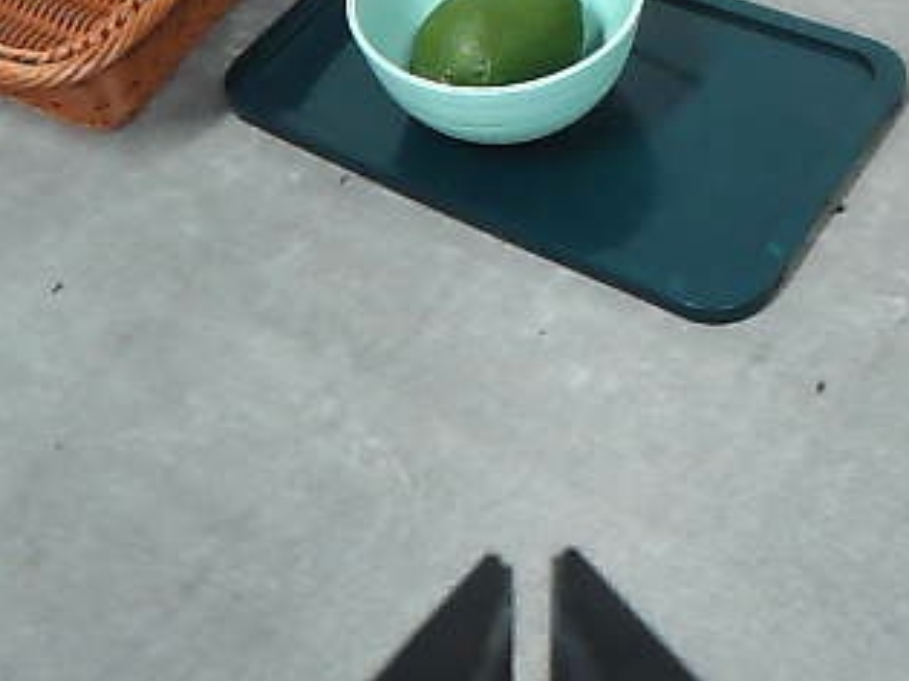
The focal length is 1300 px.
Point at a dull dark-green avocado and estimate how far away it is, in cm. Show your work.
Position in the image: (497, 27)
Edge pixels: (419, 27), (584, 27)
Span in pixels = 584 - 419 = 165 px
Real span ~ 6.7 cm
Depth = focal length * real span / span in pixels = 1300 * 6.7 / 165 = 52.8 cm
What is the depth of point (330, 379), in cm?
48.4
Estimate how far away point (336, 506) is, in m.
0.45
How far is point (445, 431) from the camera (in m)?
0.47
